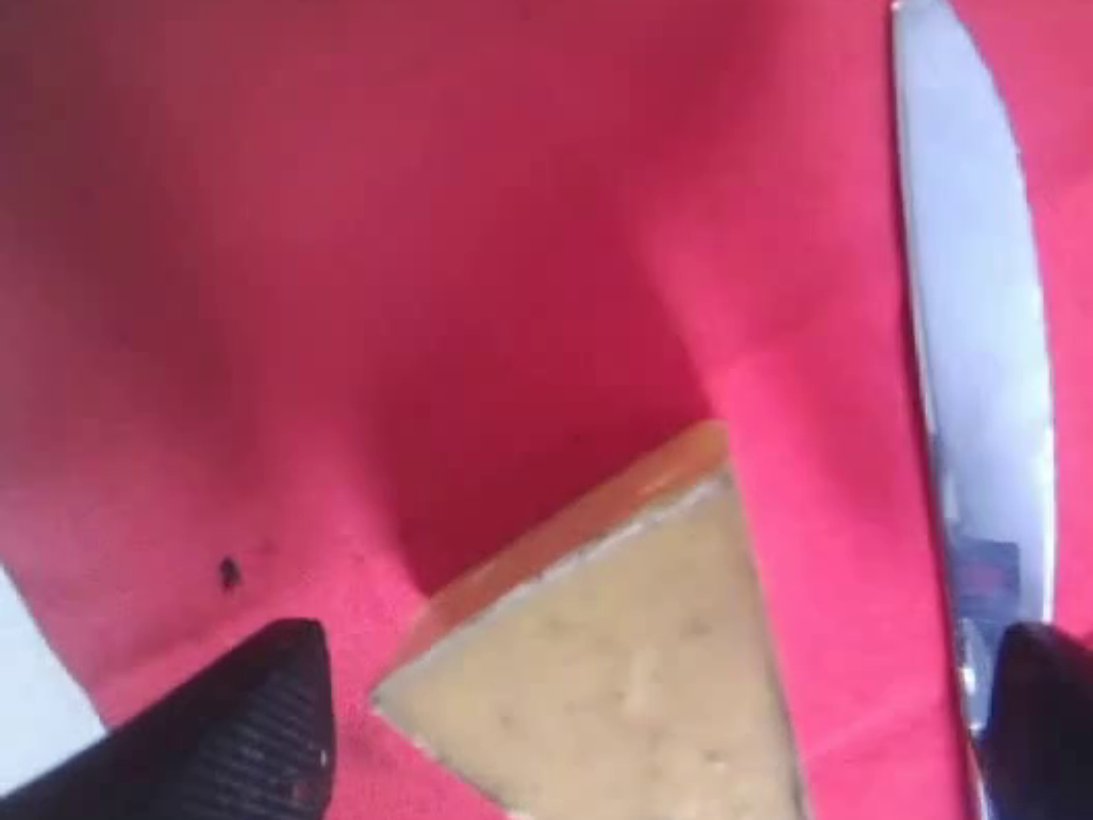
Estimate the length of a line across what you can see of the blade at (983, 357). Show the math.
Actual span: about 1.7 cm
Edge pixels: (920, 365), (1046, 350)
Span in pixels = sqrt((1046 - 920)^2 + (365 - 350)^2) = 127 px
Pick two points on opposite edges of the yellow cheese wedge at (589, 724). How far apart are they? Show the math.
Actual span: about 3.9 cm
Edge pixels: (436, 759), (778, 683)
Span in pixels = sqrt((778 - 436)^2 + (759 - 683)^2) = 350 px
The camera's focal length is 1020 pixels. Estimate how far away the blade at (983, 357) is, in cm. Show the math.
Depth = focal length * actual span / span in pixels = 1020 * 1.7 / 127 = 13.7 cm
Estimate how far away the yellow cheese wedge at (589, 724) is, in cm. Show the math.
Depth = focal length * actual span / span in pixels = 1020 * 3.9 / 350 = 11.4 cm
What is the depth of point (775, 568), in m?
0.14
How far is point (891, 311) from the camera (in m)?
0.14
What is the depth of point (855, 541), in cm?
14.3
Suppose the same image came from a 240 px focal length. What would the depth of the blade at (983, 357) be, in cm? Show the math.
Depth = focal length * actual span / span in pixels = 240 * 1.7 / 127 = 3.2 cm
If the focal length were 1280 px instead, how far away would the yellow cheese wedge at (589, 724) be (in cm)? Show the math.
Depth = focal length * actual span / span in pixels = 1280 * 3.9 / 350 = 14.3 cm
